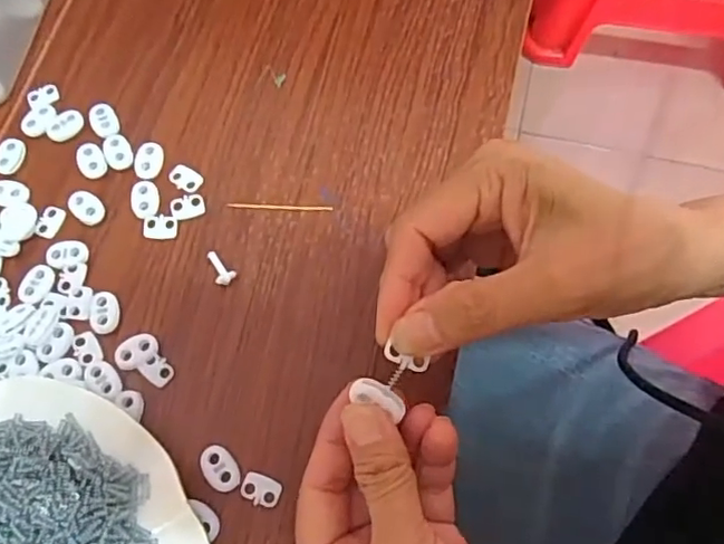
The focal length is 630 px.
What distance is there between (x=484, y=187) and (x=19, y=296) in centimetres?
24.8

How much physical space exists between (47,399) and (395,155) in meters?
0.23

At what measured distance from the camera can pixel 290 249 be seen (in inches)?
13.54

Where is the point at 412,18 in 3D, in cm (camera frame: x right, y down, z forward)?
(3.1, -15.8, 40.4)

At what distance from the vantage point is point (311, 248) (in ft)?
1.13

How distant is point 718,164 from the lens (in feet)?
3.20

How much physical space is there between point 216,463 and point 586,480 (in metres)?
0.25

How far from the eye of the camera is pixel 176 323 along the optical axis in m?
0.33

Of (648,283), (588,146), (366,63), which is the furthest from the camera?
(588,146)

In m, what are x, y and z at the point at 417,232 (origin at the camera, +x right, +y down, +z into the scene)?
(0.021, -0.015, 0.240)

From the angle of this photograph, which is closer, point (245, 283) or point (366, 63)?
point (245, 283)

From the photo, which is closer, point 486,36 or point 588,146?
point 486,36

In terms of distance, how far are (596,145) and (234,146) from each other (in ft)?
2.44

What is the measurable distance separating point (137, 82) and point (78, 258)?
0.397 ft

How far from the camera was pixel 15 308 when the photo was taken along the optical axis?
0.32 m

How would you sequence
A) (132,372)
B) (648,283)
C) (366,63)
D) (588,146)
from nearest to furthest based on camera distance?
1. (648,283)
2. (132,372)
3. (366,63)
4. (588,146)

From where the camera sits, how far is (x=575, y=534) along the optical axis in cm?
39.7

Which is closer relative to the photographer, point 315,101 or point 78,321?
point 78,321

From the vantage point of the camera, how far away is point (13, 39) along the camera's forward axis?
1.282 ft

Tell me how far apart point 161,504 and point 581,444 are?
0.28 meters

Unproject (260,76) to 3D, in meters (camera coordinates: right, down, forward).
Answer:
(-0.062, -0.119, 0.386)

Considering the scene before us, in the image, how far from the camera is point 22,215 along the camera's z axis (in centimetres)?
34.0

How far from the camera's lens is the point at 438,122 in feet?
1.23
